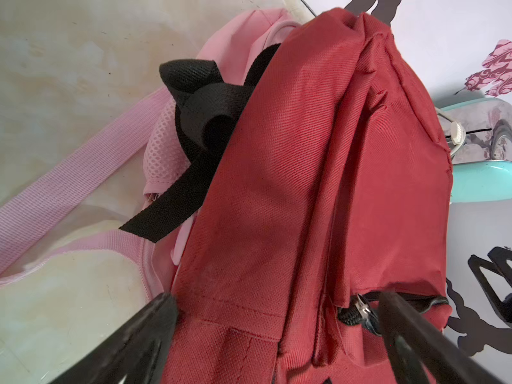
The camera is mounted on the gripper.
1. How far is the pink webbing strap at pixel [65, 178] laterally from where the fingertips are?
Left: 14.4 cm
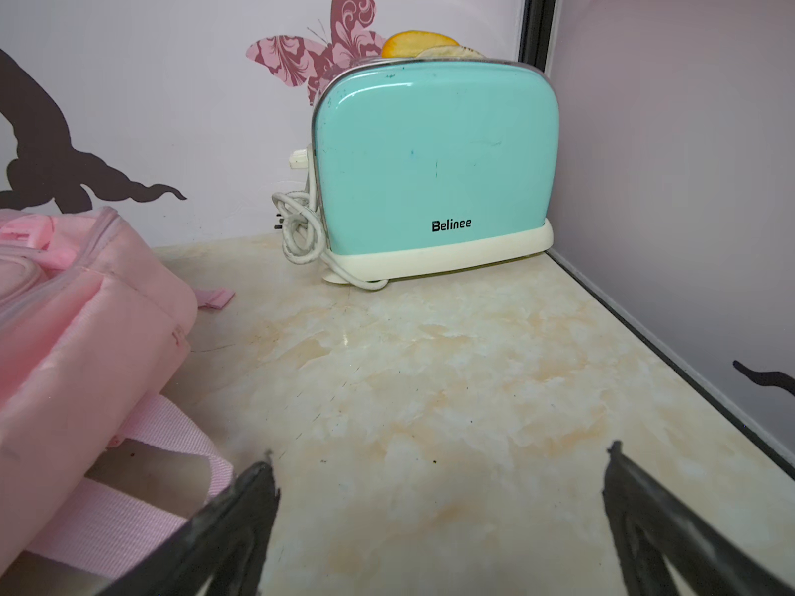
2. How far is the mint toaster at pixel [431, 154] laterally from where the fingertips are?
Left: 1.5 cm
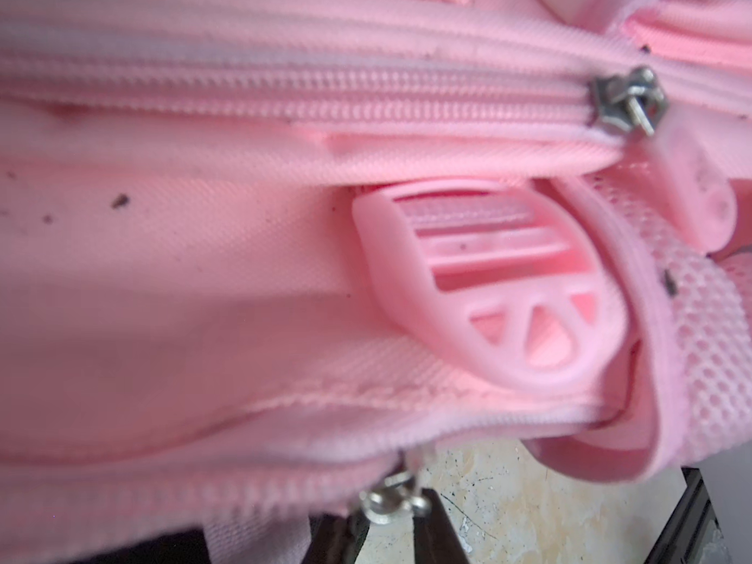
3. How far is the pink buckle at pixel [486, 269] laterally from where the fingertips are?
Right: 2.0 cm
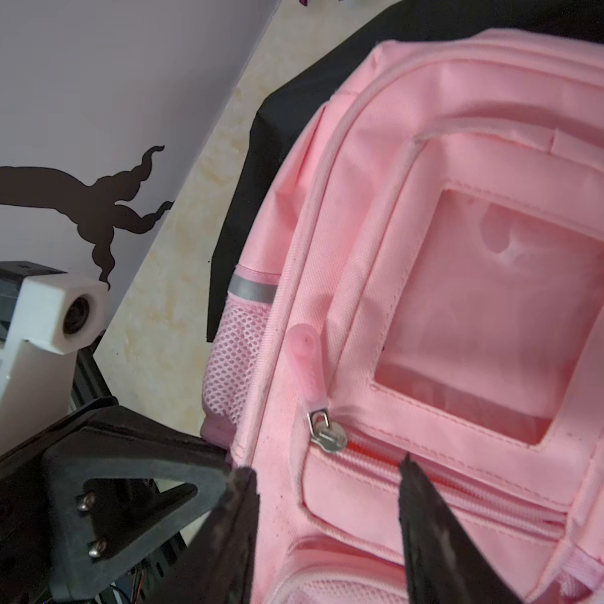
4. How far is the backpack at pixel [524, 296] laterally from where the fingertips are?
Right: 7.5 cm
